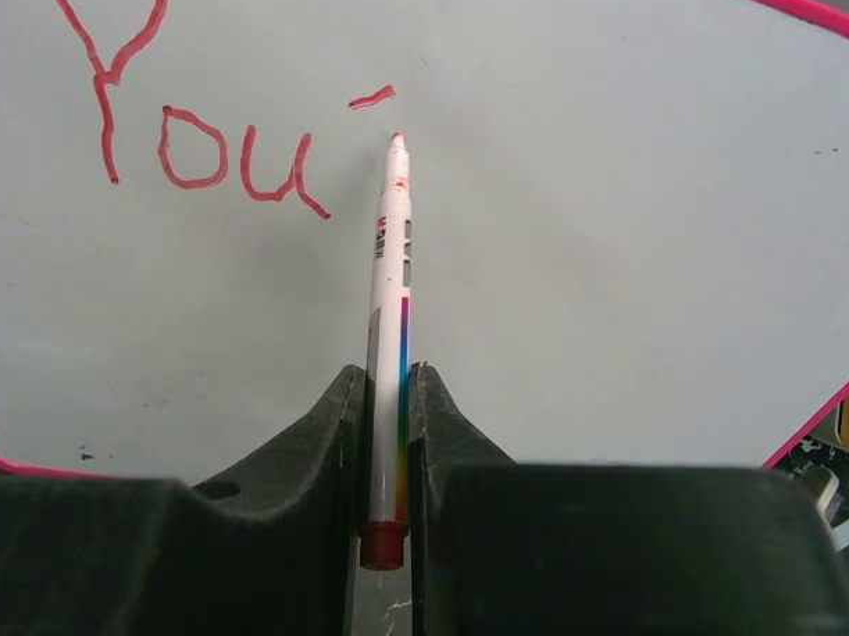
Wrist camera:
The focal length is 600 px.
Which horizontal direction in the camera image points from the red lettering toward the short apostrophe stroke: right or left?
right

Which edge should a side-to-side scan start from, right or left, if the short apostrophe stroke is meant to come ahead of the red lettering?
right

